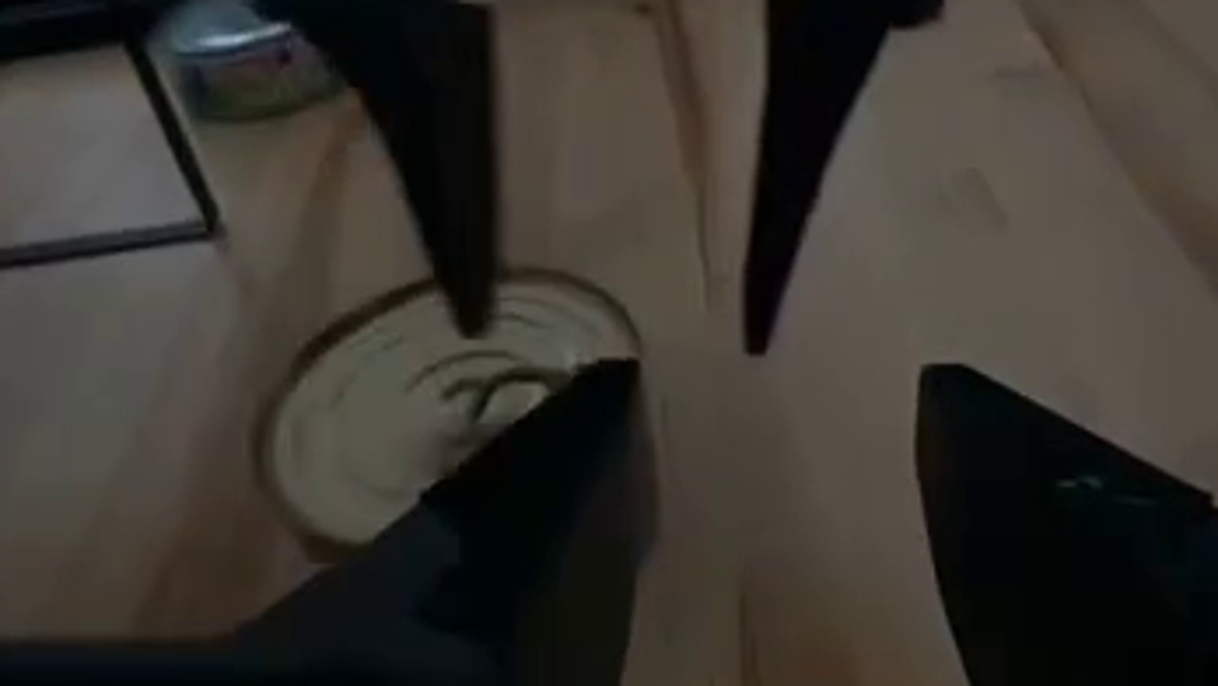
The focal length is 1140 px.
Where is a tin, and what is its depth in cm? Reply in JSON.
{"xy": [404, 425], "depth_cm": 30.2}
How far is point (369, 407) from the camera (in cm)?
31.0
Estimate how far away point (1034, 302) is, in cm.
30.9
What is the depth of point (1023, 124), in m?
0.39
